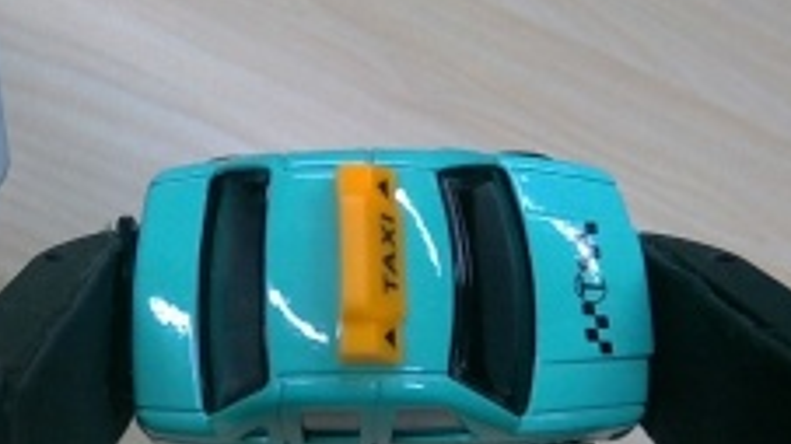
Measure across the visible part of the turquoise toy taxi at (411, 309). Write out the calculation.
Actual span ≈ 5.7 cm
Edges: (135, 319), (646, 302)
Span in pixels = √((646 − 135)² + (319 − 302)²) = 511 px
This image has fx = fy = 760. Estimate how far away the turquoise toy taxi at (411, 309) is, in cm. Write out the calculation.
Depth = focal length × actual span / span in pixels = 760 × 5.7 / 511 = 8.5 cm
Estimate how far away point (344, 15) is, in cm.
30.9
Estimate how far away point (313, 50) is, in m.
0.299
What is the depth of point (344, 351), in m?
0.078
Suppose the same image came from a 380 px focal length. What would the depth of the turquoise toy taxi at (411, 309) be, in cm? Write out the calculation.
Depth = focal length × actual span / span in pixels = 380 × 5.7 / 511 = 4.2 cm
